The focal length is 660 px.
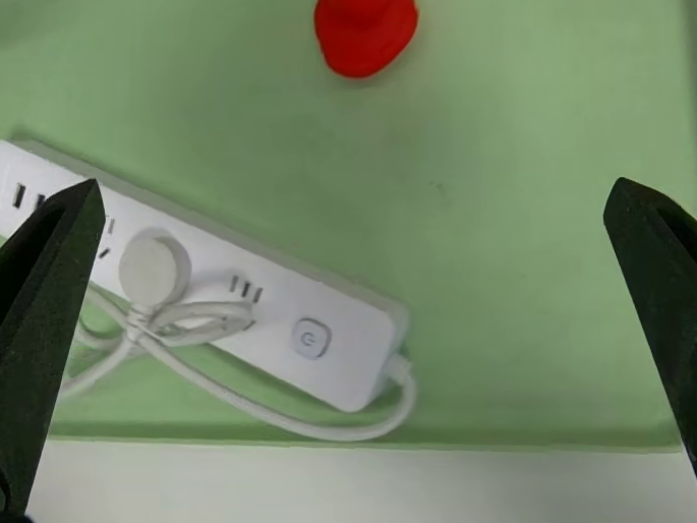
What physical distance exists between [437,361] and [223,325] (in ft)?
0.325

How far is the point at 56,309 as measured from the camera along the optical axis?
9.5 centimetres

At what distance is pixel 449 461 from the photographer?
1.024ft

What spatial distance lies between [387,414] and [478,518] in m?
0.061

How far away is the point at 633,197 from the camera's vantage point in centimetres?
11.4

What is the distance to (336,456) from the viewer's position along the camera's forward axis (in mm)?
329

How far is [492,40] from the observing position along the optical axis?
28.9 cm

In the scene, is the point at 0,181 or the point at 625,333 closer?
the point at 625,333

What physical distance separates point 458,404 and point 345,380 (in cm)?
5.5

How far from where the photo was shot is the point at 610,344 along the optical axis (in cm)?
28.6

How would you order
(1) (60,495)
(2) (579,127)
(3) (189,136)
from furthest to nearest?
1. (1) (60,495)
2. (3) (189,136)
3. (2) (579,127)

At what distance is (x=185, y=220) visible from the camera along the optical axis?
31.0 cm

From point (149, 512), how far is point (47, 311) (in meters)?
0.312

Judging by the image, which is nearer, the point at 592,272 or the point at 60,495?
the point at 592,272

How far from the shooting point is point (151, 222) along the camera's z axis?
1.020 ft

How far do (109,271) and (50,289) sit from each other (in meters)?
0.240

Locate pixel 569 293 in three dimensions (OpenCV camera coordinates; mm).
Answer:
(93, 13, 289)

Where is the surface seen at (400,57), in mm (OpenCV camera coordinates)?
(23, -94, 301)

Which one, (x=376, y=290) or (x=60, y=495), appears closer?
(x=376, y=290)

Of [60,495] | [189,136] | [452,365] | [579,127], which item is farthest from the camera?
[60,495]

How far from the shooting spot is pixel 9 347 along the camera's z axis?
7.8cm

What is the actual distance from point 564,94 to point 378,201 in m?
0.092

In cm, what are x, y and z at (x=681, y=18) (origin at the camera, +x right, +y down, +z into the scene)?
(13.1, -9.7, 26.7)
